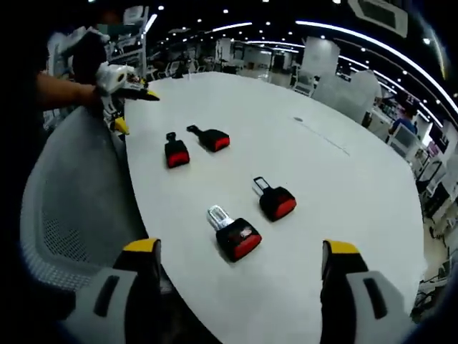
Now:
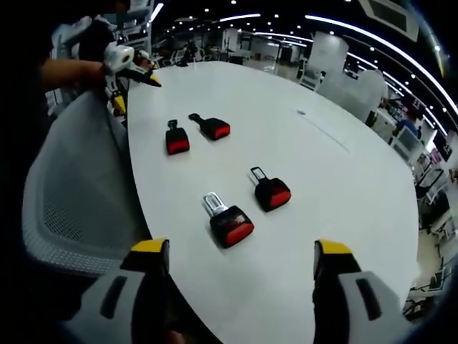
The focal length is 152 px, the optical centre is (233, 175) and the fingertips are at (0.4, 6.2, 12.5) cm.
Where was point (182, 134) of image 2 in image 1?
[181, 146]
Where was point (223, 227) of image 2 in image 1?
[230, 240]
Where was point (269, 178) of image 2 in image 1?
[273, 187]
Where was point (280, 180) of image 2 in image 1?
[284, 189]
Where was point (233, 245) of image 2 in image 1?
[241, 258]
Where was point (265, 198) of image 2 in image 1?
[271, 207]
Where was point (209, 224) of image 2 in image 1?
[215, 238]
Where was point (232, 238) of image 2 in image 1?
[240, 251]
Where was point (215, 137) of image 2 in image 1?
[215, 149]
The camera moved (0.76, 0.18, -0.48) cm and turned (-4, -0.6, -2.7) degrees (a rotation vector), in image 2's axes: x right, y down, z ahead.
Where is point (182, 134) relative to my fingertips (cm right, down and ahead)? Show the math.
Match in image 1: (181, 146)
Lens distortion: small
Corrected for the turn = (181, 146) rotated by (4, 0.6, 2.7) degrees = (184, 133)
Shift in x = 184 - 182 = 2 px, too small to triangulate
Depth by eye ≈ 31.2 cm
Right of the camera ≈ -11.2 cm
Down from the camera ≈ -9.0 cm
Offset = (right, down, depth) - fingertips = (-11.2, -9.0, 31.2) - (0.4, 6.2, 12.5) = (-11.6, -15.2, 18.7) cm
Would closing now pinch that exact spot? no
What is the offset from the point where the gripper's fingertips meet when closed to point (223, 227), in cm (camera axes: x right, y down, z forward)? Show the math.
Match in image 1: (230, 240)
Lens distortion: small
Corrected for the turn = (230, 240) rotated by (4, 0.6, 2.7) degrees = (229, 228)
Shift in x = 229 - 223 = 6 px, too small to triangulate
Depth by eye ≈ 19.5 cm
Right of the camera ≈ -1.3 cm
Down from the camera ≈ 7.0 cm
Offset = (right, down, depth) - fingertips = (-1.3, 7.0, 19.5) - (0.4, 6.2, 12.5) = (-1.7, 0.8, 7.0) cm
Would closing now pinch that exact spot? no
